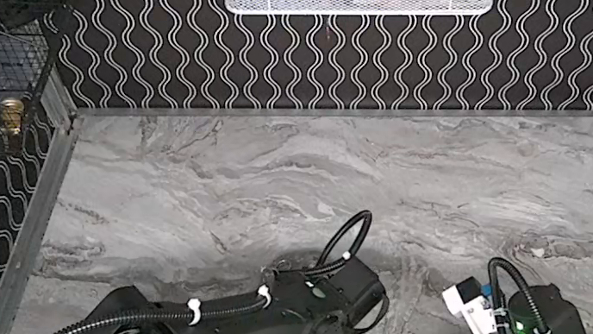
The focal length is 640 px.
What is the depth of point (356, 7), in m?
0.92
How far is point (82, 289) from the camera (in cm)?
99.1
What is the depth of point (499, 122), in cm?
121.9
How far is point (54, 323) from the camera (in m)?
0.97
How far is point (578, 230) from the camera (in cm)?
106.4
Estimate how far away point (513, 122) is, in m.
1.22
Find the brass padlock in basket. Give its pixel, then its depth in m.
(11, 107), 0.822 m
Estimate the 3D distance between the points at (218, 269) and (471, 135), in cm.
52.5
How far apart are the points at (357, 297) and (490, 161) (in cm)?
51.3
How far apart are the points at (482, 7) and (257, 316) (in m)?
0.58
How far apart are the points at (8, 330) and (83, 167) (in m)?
0.31
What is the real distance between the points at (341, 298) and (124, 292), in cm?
28.3
